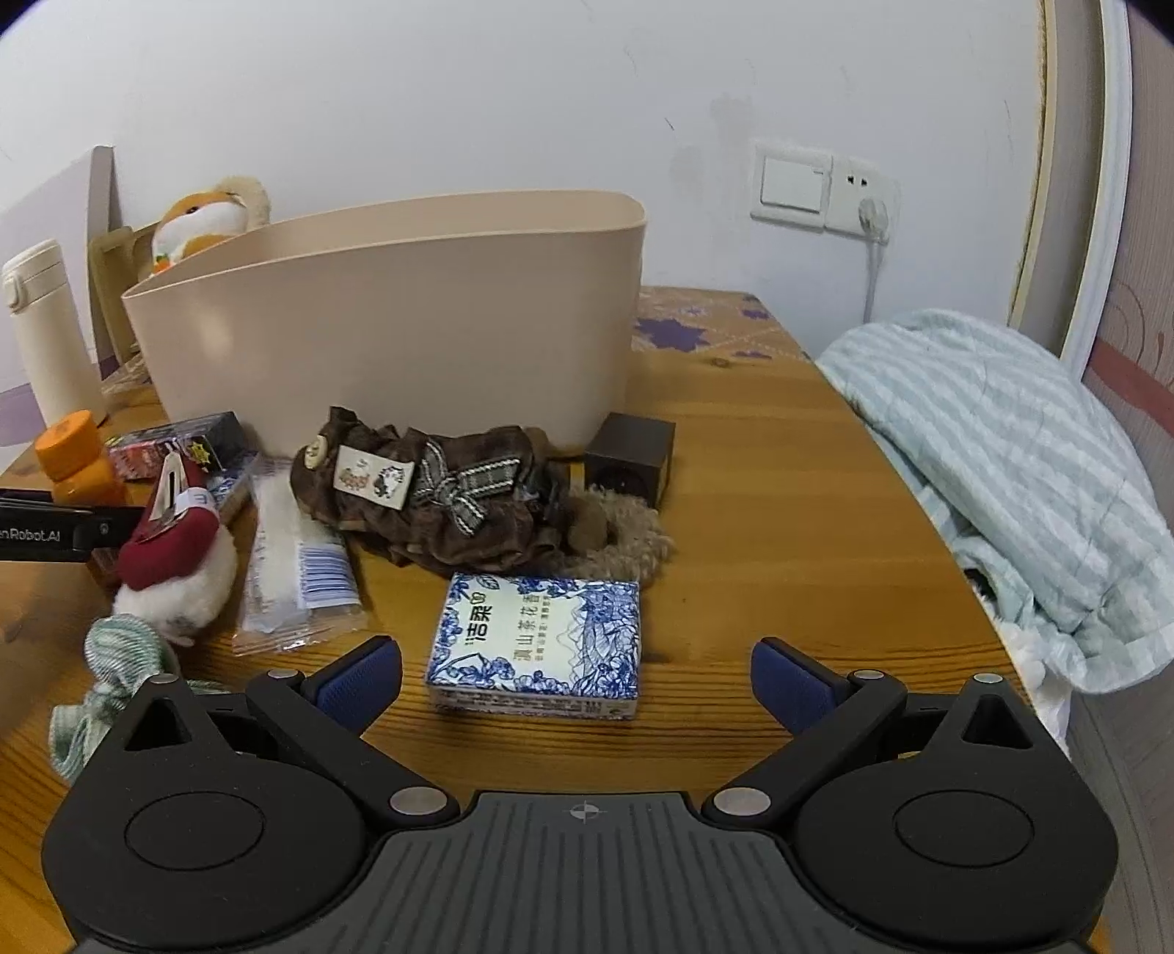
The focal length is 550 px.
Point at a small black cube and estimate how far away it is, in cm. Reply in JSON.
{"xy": [630, 458], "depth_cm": 22.6}
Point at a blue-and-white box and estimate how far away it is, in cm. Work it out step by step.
Pixel: (535, 646)
Opposite edges: (432, 642), (641, 652)
Apparent size = √((641 - 432)² + (652 - 642)²) = 209 px
Real size ≈ 6.5 cm
Distance = focal length × real size / apparent size = 550 × 6.5 / 209 = 17.1 cm
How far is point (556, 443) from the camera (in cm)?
26.5
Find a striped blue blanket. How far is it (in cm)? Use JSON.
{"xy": [1012, 470], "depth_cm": 28.7}
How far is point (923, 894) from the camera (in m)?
0.036
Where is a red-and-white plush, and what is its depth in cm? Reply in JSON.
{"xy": [175, 565], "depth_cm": 15.8}
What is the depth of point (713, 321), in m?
0.466
